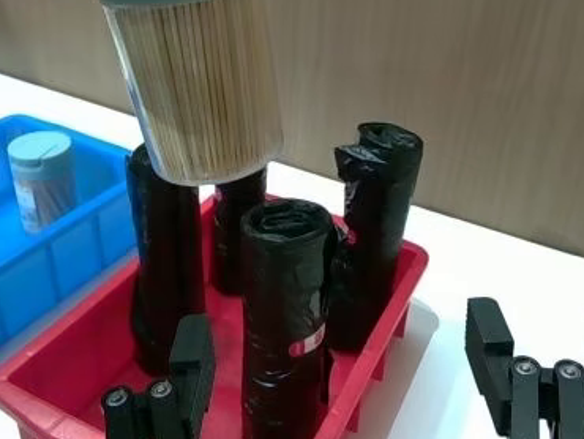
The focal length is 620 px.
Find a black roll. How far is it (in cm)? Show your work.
Pixel: (288, 232)
Endpoints: (245, 329), (324, 329)
Size in pixels = 324 - 245 = 79 px
Physical size ≈ 4.2 cm
Distance = focal length * physical size / size in pixels = 620 * 4.2 / 79 = 33.0 cm
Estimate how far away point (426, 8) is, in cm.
56.2
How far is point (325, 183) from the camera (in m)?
0.671
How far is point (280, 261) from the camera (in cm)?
30.5
